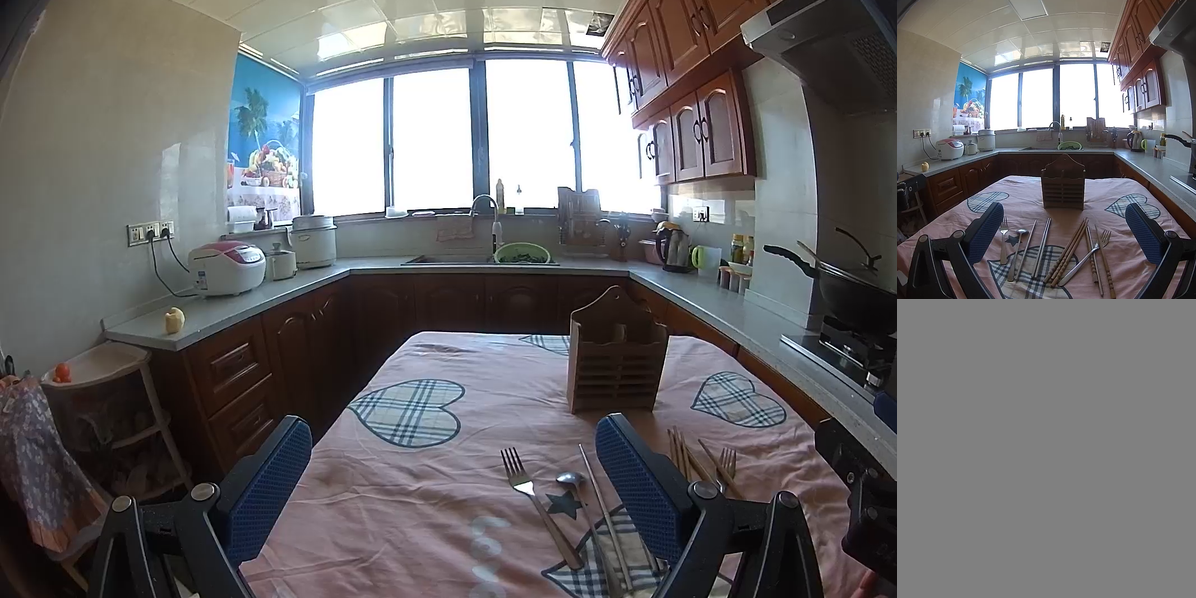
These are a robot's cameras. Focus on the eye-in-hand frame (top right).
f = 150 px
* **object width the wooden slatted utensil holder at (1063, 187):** 14.2 cm
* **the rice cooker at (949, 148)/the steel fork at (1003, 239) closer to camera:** The steel fork
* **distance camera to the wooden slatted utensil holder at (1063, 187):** 47.3 cm
